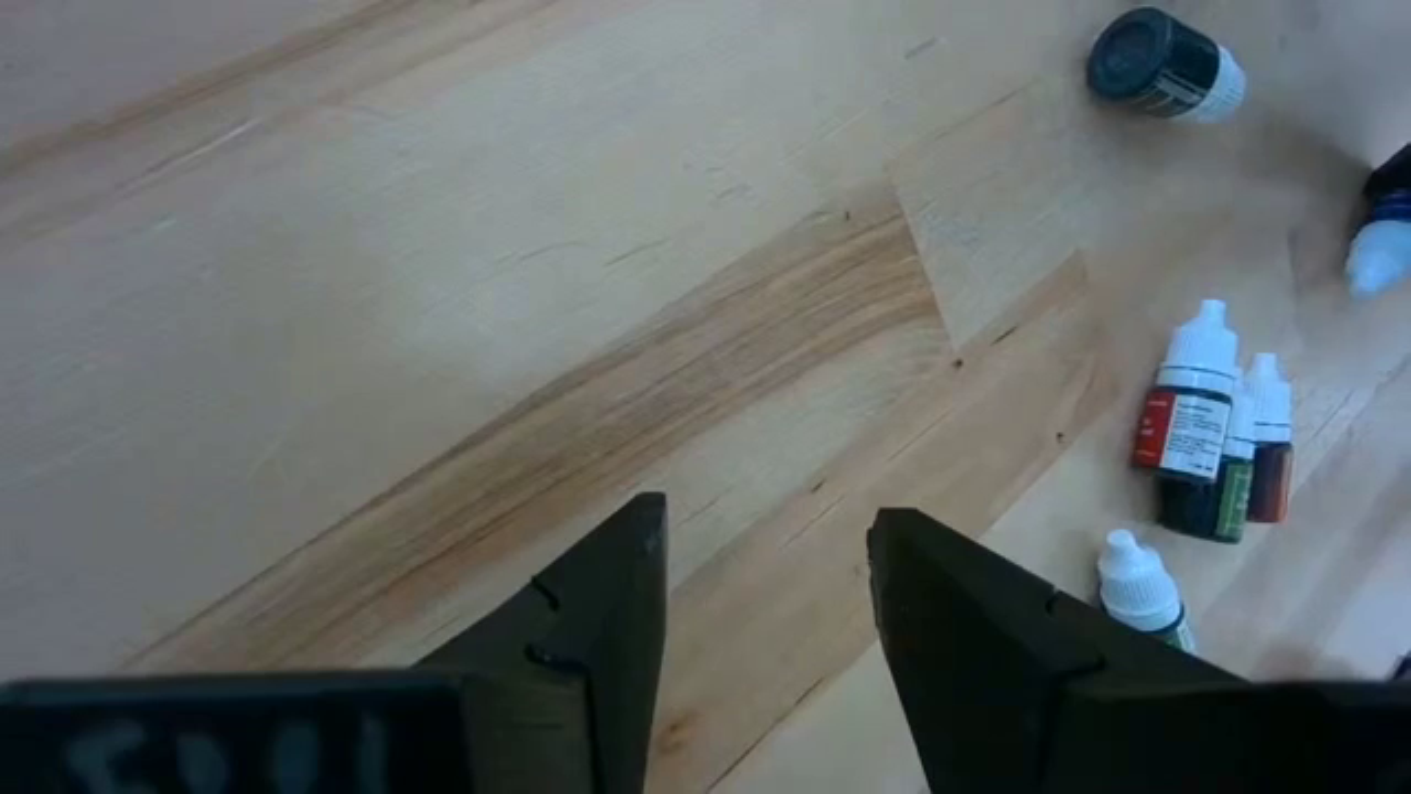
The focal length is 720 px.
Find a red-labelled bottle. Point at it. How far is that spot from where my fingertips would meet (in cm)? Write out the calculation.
Where the fingertips would meet: at (777, 529), depth ≈ 11.0 cm
Red-labelled bottle: at (1182, 426), depth ≈ 18.0 cm
Ahead = object depth − fingertip depth = 18.0 − 11.0 = 7.0 cm
Right of the fingertips ≈ 11.0 cm
Down from the fingertips ≈ -1.3 cm
Distance = √(ahead² + right² + down²) = √(7.0² + 11.0² + (-1.3)²) = 13.1 cm
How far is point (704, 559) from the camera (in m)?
0.131
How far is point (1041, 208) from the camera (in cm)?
16.3
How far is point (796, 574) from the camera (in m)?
0.142
